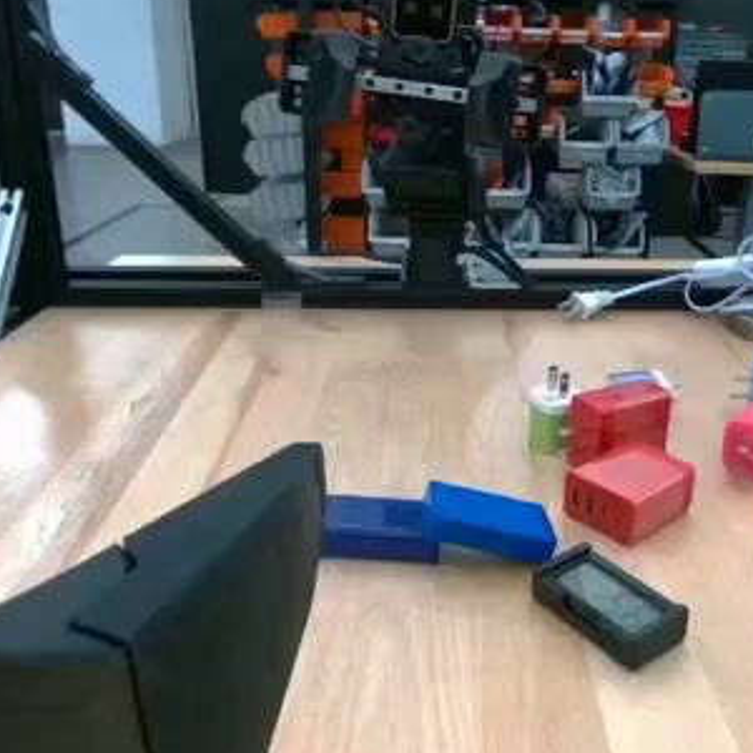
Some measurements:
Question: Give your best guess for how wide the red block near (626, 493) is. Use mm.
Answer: 60 millimeters.

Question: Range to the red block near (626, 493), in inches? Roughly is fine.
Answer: 16 inches.

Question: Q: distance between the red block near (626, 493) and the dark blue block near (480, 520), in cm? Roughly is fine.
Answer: 8 centimeters.

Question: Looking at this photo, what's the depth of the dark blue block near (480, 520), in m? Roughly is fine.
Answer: 0.38 meters.

